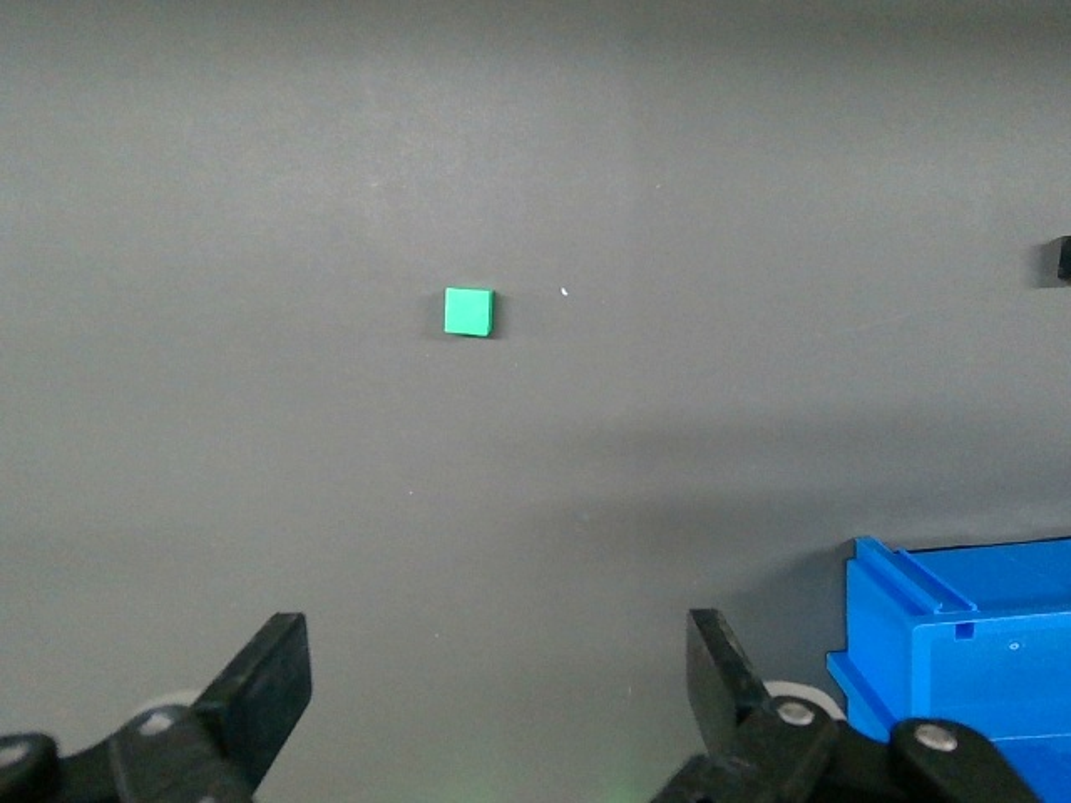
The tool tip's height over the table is 41.0 centimeters.
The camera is 55.9 centimeters above the table.
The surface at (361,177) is 0.0 centimeters above the table.
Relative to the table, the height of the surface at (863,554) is 1.5 centimeters.
